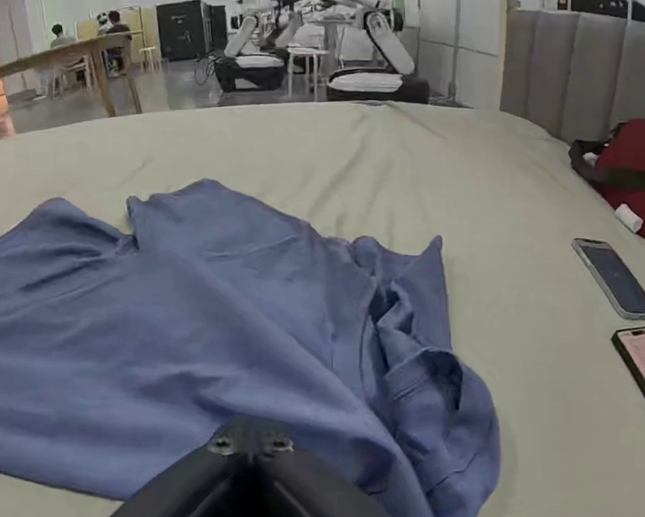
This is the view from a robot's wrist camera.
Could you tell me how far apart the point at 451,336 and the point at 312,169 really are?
36.3 cm

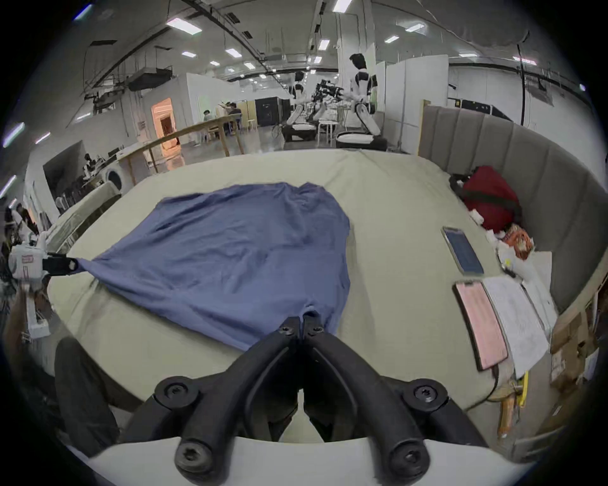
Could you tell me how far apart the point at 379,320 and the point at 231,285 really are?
21.5 cm

